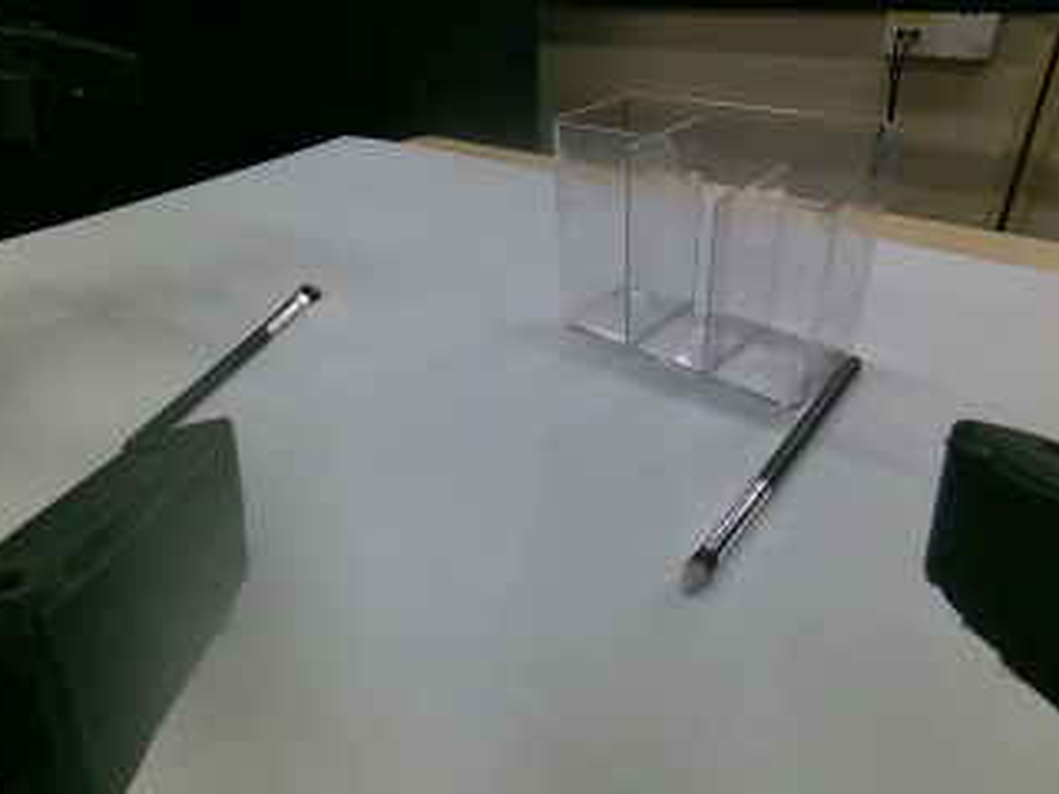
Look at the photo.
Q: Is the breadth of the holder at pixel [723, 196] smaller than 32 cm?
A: yes
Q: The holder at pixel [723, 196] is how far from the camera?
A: 26.3 cm
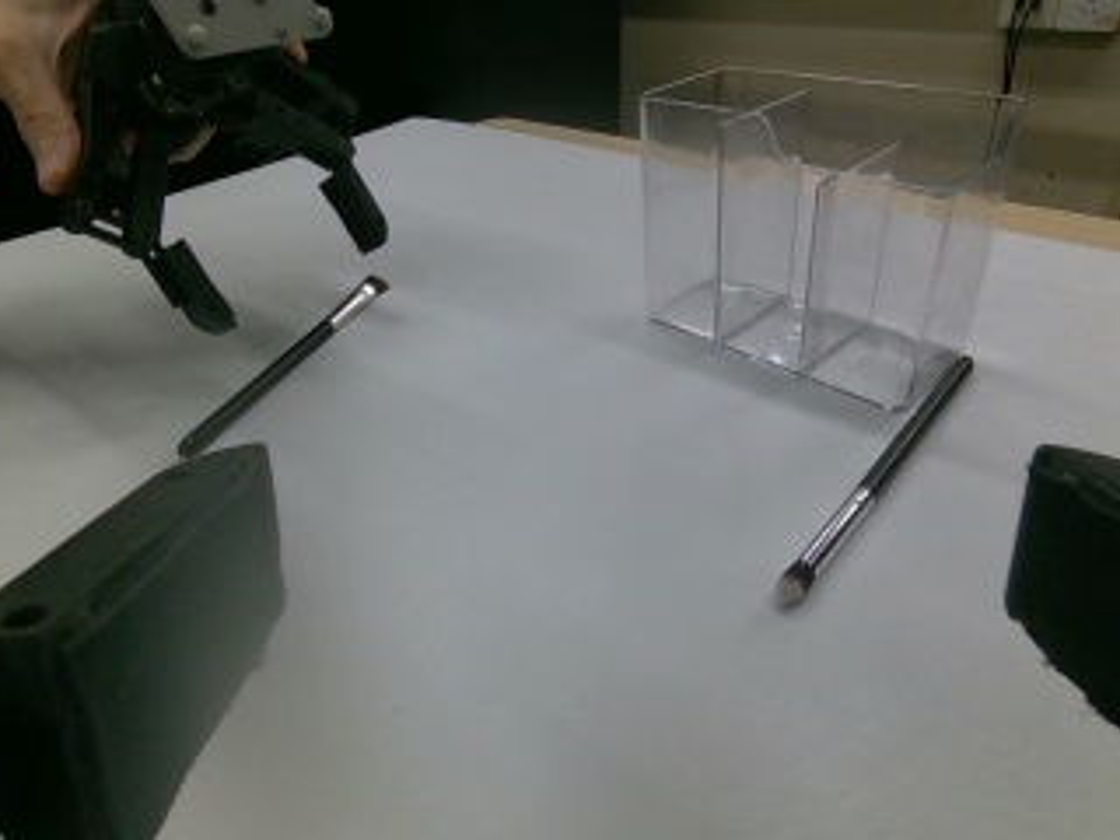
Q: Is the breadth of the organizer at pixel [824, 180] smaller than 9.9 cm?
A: no
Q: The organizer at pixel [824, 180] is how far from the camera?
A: 25.3 cm
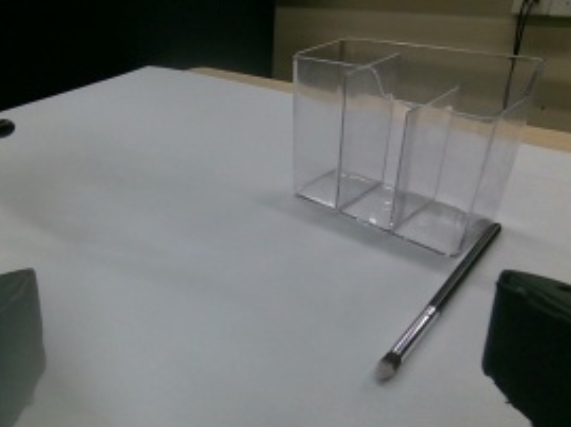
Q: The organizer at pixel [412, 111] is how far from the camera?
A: 24.5 cm
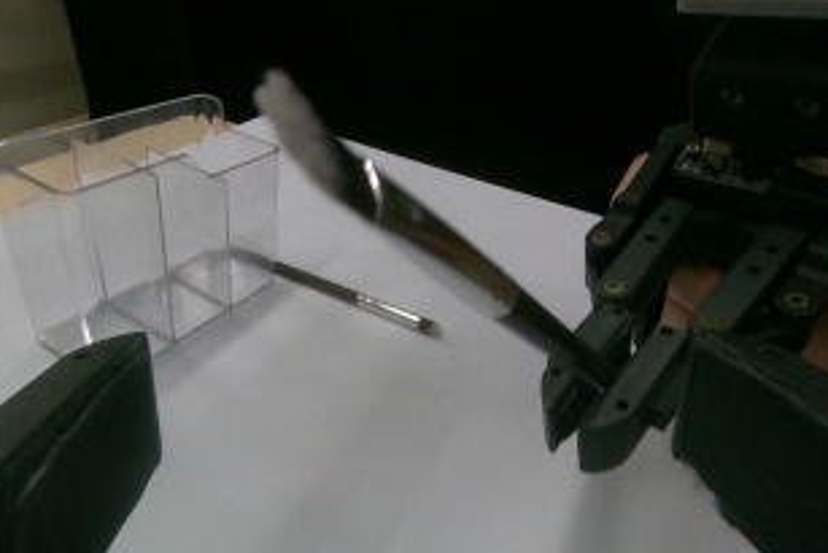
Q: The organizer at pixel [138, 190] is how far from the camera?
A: 24.3 cm
